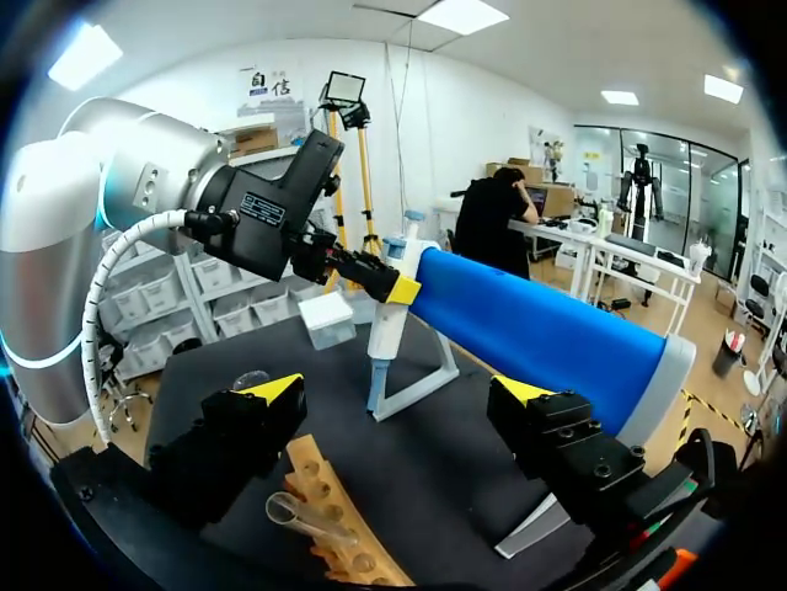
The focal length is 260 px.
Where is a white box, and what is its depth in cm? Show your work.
Pixel: (326, 314)
Endpoints: (306, 328), (352, 310)
Size in the image = √((352 − 306)² + (328 − 310)²) = 49 px
Actual size ≈ 10.6 cm
Distance from the camera = focal length × actual size ÷ size in the image = 260 × 10.6 ÷ 49 = 56.2 cm
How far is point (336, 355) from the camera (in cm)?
52.2
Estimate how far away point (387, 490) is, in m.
0.26
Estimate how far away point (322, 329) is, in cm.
53.2
